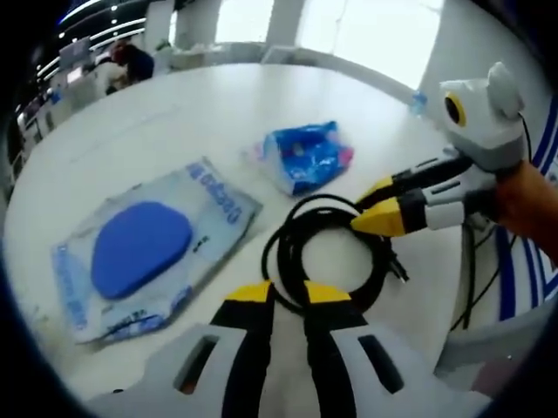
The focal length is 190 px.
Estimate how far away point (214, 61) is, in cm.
207.2
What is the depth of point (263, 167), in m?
0.216
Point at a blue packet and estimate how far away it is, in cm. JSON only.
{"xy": [306, 156], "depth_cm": 22.6}
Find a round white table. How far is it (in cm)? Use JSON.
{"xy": [173, 112], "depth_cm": 29.0}
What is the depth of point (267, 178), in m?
0.204
